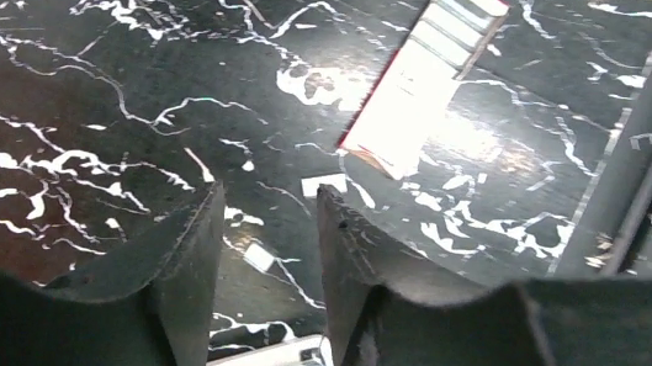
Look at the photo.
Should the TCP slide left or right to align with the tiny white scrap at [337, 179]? right
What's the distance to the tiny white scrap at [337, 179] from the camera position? 29.2 cm
